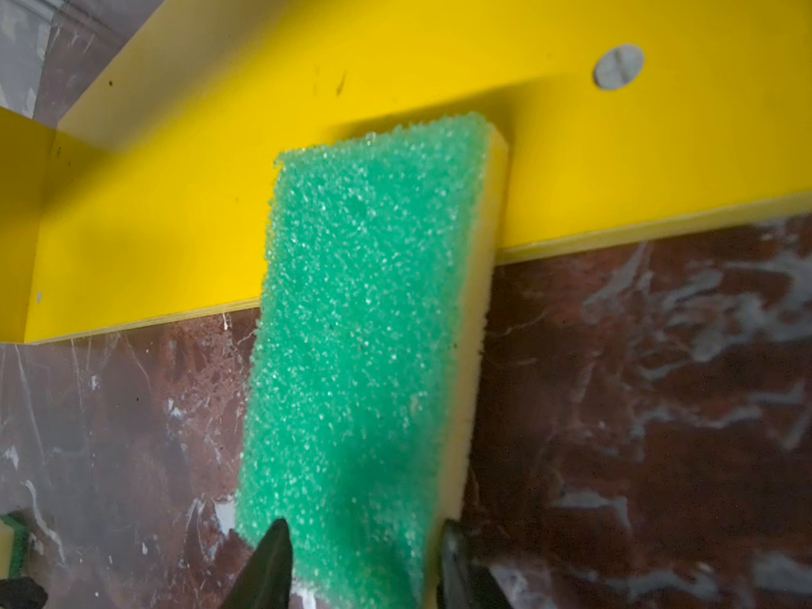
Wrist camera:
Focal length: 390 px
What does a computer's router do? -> A router passes data between networks, such as a home network and the internet.
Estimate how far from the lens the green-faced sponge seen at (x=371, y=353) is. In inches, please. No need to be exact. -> around 4 inches
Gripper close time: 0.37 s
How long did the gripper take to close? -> 0.37 s
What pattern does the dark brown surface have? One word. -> Marbled
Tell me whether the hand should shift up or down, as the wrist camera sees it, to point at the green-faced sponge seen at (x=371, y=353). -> up
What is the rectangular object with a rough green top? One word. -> Sponge
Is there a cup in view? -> No, there isn't.
